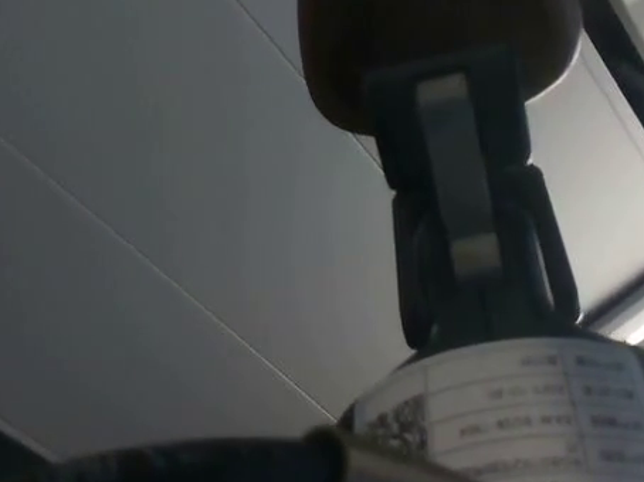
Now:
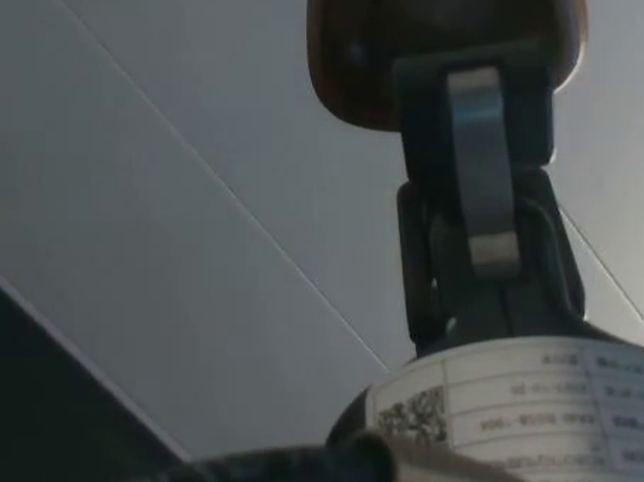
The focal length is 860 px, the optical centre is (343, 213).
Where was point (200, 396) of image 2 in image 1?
[33, 380]
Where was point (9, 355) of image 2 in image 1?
out of view
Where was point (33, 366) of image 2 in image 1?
out of view
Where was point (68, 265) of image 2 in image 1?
out of view
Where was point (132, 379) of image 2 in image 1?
out of view
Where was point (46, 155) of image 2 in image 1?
out of view
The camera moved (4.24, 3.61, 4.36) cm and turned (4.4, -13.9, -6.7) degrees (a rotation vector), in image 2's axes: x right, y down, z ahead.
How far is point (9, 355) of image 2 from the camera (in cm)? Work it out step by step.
Same point in image 1: out of view, so can't triangulate
Depth ≈ 109.2 cm
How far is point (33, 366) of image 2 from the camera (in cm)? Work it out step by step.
Same point in image 1: out of view, so can't triangulate
Depth ≈ 111.1 cm
